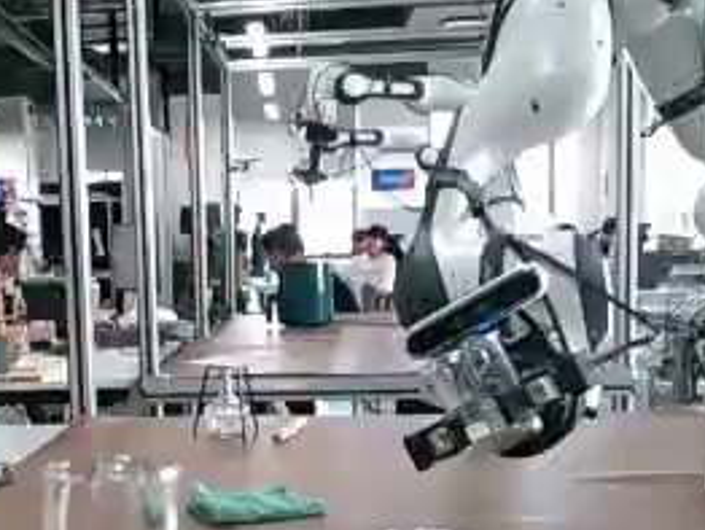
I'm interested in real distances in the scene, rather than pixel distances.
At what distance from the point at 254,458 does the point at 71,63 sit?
2.703ft

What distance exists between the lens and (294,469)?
147.7 cm

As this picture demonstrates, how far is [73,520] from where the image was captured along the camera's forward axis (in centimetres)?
13.3

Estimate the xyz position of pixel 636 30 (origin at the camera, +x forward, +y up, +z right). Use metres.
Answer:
(1.183, 0.238, 0.288)

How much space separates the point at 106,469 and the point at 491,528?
107.4 cm

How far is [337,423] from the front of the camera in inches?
73.81

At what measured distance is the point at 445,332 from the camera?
3.072ft

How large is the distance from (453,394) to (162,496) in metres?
0.827

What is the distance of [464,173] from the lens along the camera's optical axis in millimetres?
1045

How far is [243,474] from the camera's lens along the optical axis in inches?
56.54

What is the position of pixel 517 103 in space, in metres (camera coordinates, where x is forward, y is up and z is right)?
(1.043, 0.148, 0.150)

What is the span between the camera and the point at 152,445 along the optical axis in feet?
5.500

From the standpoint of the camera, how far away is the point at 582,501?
1.291 metres

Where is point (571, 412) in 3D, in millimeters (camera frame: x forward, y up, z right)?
(938, -130, 187)

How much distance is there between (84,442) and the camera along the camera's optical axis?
1.718 metres
